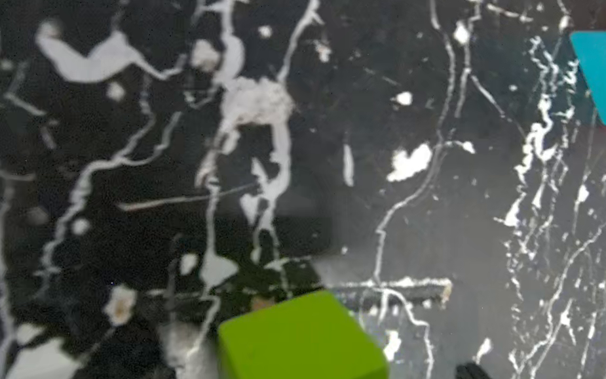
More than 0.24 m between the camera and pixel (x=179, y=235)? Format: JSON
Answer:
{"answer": false}
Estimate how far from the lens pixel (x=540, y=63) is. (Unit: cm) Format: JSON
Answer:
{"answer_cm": 13}
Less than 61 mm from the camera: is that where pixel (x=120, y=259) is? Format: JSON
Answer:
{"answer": false}
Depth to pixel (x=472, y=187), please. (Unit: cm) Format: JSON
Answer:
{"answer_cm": 13}
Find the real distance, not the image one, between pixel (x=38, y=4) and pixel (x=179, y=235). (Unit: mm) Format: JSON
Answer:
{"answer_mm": 49}
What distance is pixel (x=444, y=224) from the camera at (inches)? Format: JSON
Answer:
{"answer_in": 5}
